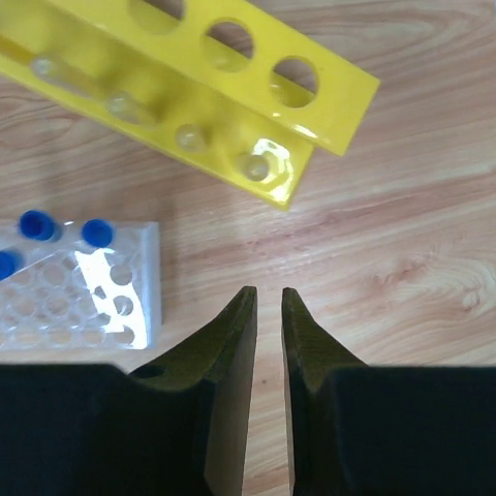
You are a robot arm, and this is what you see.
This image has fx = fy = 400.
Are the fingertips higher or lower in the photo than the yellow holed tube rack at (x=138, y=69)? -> Lower
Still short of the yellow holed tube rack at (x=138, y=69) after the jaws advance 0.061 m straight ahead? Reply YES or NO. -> YES
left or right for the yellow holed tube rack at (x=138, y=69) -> Left
